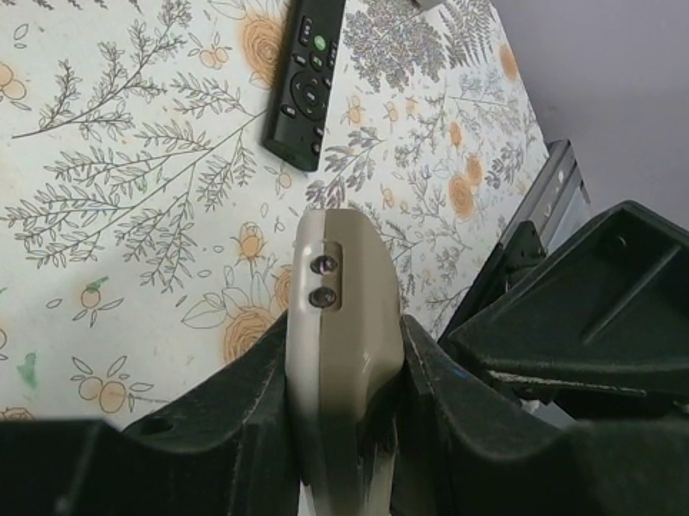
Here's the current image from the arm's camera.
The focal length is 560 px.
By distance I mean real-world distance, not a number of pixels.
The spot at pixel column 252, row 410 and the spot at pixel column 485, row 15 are 586 mm apart.
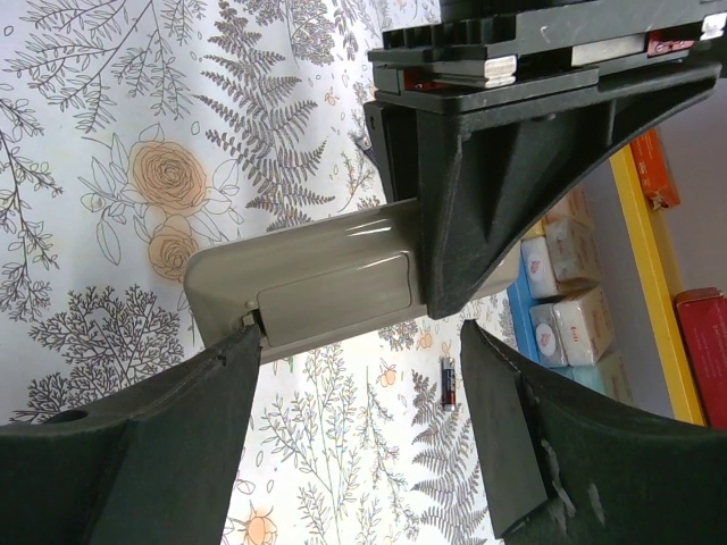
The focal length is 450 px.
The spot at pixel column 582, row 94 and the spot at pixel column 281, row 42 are 249 mm apart.
